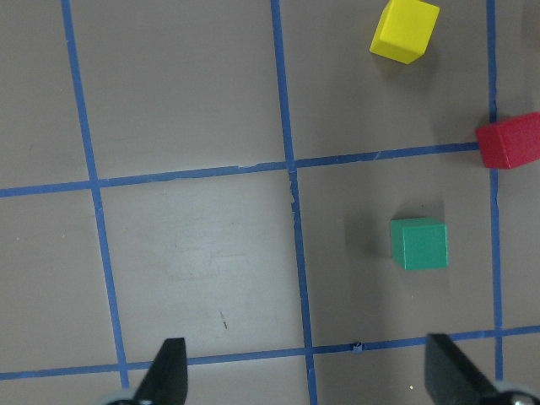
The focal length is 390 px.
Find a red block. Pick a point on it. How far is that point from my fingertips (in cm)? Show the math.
Where the fingertips would meet: pixel (302, 344), depth ≈ 16.0 cm
Red block: pixel (509, 143), depth ≈ 41.4 cm
Ahead = object depth − fingertip depth = 41.4 − 16.0 = 25.4 cm
Right of the fingertips ≈ 23.9 cm
Down from the fingertips ≈ -12.2 cm
Distance = √(ahead² + right² + down²) = √(25.4² + 23.9² + (-12.2)²) = 36.9 cm
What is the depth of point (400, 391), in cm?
50.5
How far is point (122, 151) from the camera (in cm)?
46.8
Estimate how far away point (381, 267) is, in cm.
48.4
